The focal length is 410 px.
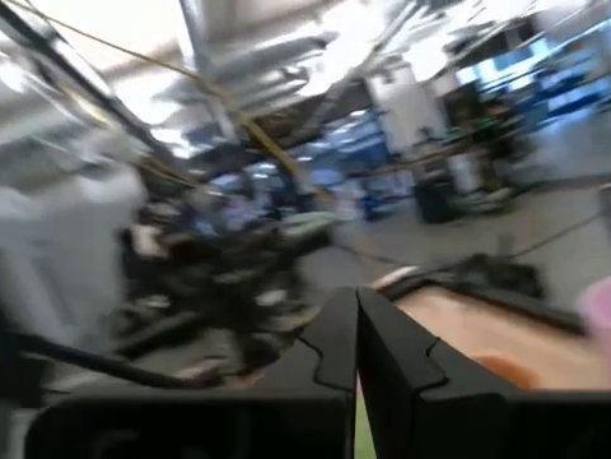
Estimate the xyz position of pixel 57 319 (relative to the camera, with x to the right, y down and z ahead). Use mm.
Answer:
(-2488, 906, 4209)

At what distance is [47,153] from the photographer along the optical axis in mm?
4349

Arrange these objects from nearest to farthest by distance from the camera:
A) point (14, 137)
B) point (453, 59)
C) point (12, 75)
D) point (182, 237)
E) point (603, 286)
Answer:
point (603, 286) → point (182, 237) → point (12, 75) → point (14, 137) → point (453, 59)

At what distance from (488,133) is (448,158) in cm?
48.4

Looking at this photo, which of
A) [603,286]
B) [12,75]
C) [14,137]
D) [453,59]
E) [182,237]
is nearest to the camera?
[603,286]

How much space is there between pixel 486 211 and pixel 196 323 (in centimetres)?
387.4

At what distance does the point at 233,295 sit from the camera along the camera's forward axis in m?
0.75

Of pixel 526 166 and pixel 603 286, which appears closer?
pixel 603 286

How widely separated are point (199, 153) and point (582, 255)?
3.73m

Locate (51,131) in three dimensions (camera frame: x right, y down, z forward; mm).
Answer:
(-2564, -985, 4252)

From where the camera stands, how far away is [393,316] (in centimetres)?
8.4

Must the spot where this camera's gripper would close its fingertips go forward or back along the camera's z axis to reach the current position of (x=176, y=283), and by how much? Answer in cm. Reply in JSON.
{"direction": "forward", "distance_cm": 47.7}

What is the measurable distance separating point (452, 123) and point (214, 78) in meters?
2.73

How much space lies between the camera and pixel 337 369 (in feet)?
0.21

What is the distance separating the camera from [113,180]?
14.903ft

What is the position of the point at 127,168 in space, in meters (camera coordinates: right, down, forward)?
(-1.929, -0.658, 4.563)

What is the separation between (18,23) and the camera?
1.96 meters

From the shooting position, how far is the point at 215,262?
0.63 m

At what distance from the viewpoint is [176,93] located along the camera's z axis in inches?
178.85

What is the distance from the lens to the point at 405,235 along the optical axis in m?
4.64

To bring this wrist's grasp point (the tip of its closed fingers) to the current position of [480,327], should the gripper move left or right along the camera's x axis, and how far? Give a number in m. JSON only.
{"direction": "right", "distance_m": 0.229}

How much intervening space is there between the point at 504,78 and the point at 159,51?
354.2 cm

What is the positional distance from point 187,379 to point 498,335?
54.4cm

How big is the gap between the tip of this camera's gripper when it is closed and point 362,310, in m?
0.02

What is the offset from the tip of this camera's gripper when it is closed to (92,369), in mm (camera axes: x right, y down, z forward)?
(-373, 215, 592)

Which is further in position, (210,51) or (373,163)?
(373,163)

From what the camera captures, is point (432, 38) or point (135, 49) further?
point (432, 38)
